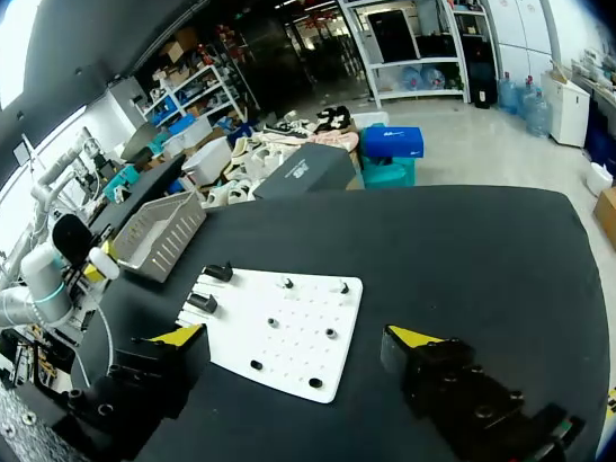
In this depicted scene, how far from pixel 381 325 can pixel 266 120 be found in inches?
154.22

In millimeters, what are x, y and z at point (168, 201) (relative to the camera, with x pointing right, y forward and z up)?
(-414, 617, 93)

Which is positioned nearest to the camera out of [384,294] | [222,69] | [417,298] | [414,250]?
[417,298]

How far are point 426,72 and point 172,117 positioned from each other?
4.293 meters

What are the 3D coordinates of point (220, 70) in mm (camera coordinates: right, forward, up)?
(-1246, 2733, 2382)

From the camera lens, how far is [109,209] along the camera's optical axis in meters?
1.569

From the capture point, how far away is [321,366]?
231 millimetres

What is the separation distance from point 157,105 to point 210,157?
3.532 metres

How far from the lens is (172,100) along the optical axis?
3.340 meters

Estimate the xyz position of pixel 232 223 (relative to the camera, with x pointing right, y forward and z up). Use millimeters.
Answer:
(-167, 508, 17)

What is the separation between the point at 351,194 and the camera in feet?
1.399

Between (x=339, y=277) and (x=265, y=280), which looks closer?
(x=339, y=277)

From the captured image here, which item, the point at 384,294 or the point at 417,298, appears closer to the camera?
the point at 417,298

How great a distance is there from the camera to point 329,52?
3.119 meters

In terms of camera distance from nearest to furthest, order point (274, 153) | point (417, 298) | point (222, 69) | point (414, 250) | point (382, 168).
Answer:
point (417, 298)
point (414, 250)
point (274, 153)
point (382, 168)
point (222, 69)

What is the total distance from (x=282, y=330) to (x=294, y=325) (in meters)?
0.018

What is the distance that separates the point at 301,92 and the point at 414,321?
14.463ft

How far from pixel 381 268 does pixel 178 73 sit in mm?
4302

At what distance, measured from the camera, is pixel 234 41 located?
2679mm

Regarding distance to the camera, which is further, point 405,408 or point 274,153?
point 274,153

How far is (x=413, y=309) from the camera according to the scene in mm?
246

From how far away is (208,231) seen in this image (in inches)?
20.83

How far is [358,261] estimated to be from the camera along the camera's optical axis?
1.054 ft
